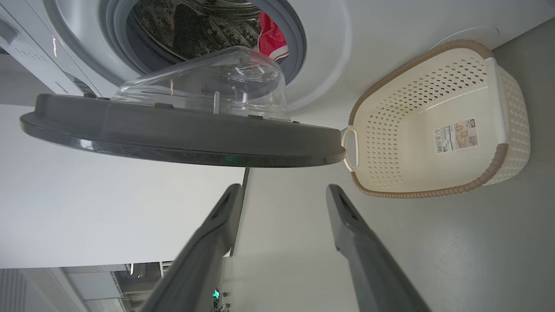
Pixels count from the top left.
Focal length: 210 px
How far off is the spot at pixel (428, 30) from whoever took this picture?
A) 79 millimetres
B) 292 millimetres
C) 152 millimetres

B

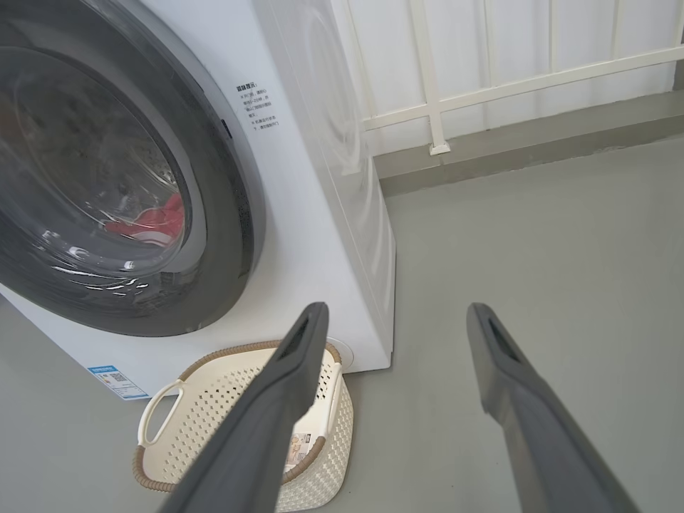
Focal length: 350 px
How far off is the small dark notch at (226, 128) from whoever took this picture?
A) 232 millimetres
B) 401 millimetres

B

